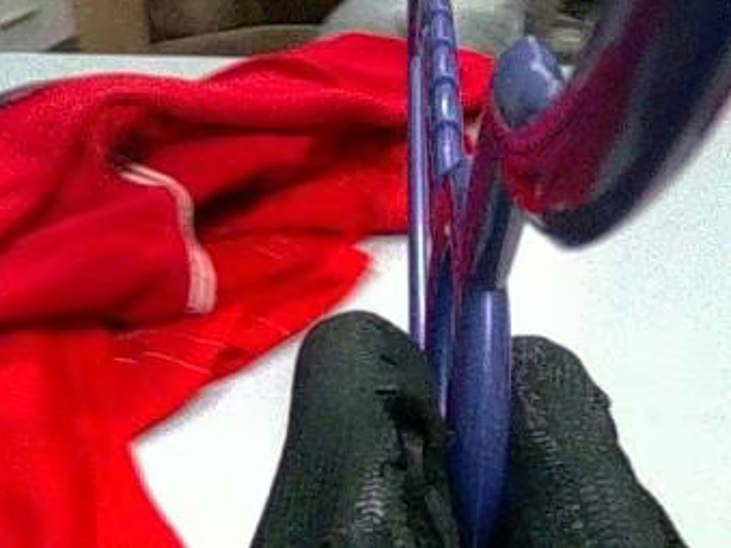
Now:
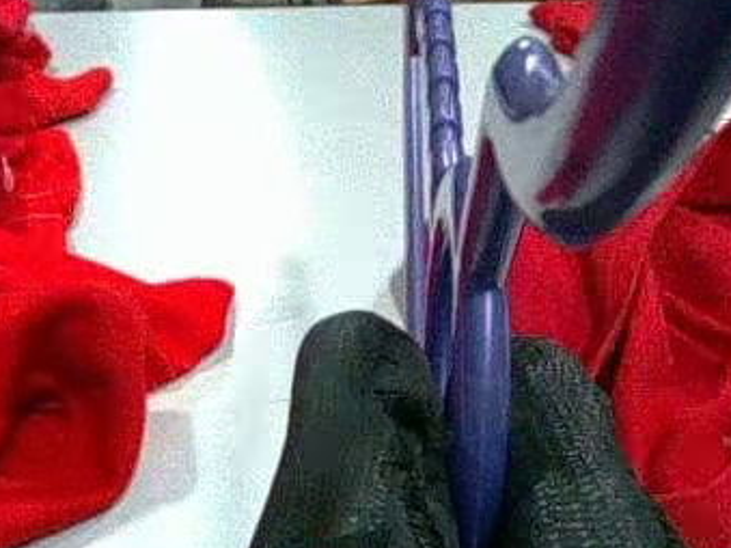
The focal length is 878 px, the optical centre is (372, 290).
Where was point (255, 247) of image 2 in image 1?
[699, 338]
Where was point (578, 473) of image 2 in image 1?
on the gripper
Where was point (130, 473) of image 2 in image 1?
out of view
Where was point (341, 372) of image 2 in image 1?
on the gripper
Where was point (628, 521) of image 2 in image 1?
on the gripper
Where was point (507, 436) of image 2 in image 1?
on the gripper
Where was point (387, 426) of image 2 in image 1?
on the gripper
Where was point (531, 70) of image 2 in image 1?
on the gripper
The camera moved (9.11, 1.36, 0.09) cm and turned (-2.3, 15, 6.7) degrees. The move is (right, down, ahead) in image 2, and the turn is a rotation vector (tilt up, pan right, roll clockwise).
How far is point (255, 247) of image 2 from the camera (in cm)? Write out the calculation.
Match in image 1: (699, 338)
Lens distortion: small
Corrected for the turn = (699, 338) rotated by (2.3, -15, -6.7) degrees = (457, 278)
Disparity in x = 457 − 255 = 202 px
Pixels from centre = 457 − 372 = 85 px
Depth = (focal length × move right − pixels from centre × move ahead) / disparity = (878 × 9.11 − 85 × 0.09) / 202 = (7998.58 − 7.65) / 202 = 7990.93 / 202 = 39.6 cm
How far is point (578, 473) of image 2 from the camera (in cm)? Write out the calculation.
Match in image 1: it moves with the camera, so can't triangulate
Depth by eye ≈ 6.7 cm
